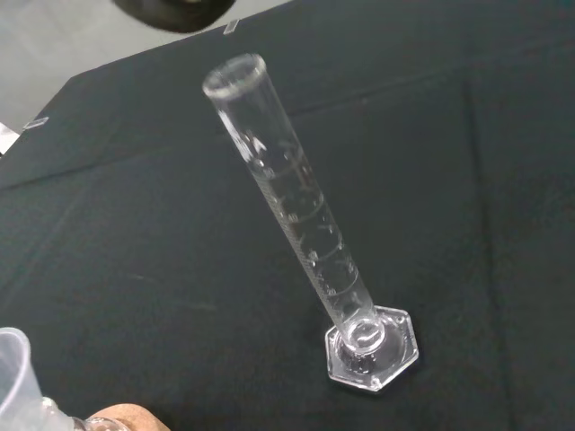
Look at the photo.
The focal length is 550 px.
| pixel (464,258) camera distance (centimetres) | 37 |
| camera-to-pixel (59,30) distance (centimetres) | 112 |
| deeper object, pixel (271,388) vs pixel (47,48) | pixel (47,48) |
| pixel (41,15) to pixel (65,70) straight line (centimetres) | 11 |
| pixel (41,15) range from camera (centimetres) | 111 |
